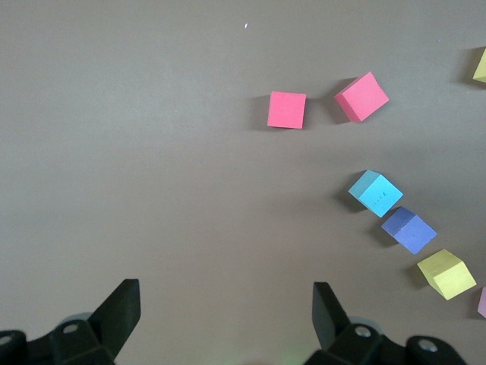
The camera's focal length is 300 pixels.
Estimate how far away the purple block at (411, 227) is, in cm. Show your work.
Actual span ≈ 5.9 cm
Endpoints: (399, 241), (420, 217)
Span in the image = √((420 − 399)² + (241 − 217)²) = 32 px
Depth = focal length × actual span ÷ span in the image = 300 × 5.9 ÷ 32 = 55.3 cm
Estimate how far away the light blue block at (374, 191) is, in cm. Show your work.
Actual span ≈ 7.7 cm
Endpoints: (360, 178), (391, 206)
Span in the image = √((391 − 360)² + (206 − 178)²) = 42 px
Depth = focal length × actual span ÷ span in the image = 300 × 7.7 ÷ 42 = 55.0 cm
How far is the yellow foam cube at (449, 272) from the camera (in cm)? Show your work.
Actual span ≈ 7.3 cm
Endpoints: (431, 284), (464, 263)
Span in the image = √((464 − 431)² + (284 − 263)²) = 39 px
Depth = focal length × actual span ÷ span in the image = 300 × 7.3 ÷ 39 = 56.2 cm
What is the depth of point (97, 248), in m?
0.645
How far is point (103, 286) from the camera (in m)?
0.662
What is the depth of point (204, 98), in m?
0.576
